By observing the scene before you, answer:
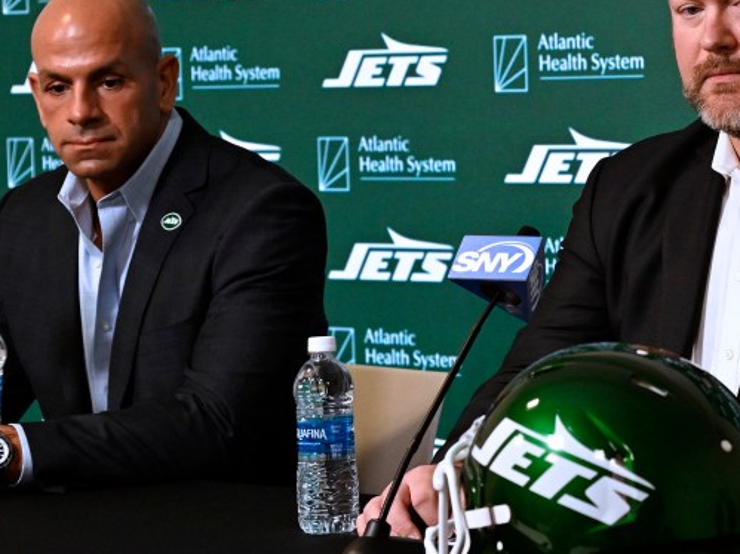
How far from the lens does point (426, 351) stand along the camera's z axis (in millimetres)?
4556

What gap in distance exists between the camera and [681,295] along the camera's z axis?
2426 millimetres

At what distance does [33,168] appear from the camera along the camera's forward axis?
16.8 feet

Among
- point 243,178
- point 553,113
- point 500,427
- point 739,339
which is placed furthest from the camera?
point 553,113

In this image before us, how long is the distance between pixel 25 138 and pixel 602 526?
13.3 feet

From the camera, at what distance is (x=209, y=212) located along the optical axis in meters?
2.85

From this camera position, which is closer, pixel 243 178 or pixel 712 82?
pixel 712 82

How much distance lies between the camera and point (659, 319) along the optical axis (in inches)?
96.3

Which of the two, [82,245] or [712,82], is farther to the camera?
[82,245]

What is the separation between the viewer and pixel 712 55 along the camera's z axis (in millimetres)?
2433

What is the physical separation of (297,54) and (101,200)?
1.87 metres

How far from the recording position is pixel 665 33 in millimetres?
4190

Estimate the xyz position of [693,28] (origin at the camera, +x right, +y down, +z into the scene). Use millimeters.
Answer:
(467, -359, 2454)

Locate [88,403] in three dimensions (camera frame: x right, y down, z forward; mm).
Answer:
(-474, 214, 2908)

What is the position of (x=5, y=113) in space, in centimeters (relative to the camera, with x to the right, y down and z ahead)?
(-109, -49, 518)

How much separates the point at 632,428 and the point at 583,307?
1.22 metres

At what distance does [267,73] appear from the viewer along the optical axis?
4.77 meters

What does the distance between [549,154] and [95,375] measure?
177cm

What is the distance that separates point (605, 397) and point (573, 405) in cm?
3

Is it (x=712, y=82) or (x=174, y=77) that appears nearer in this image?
(x=712, y=82)

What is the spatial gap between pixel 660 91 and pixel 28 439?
2281 mm

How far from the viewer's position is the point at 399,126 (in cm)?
458

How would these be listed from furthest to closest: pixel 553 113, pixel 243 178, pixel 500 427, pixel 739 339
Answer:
pixel 553 113, pixel 243 178, pixel 739 339, pixel 500 427
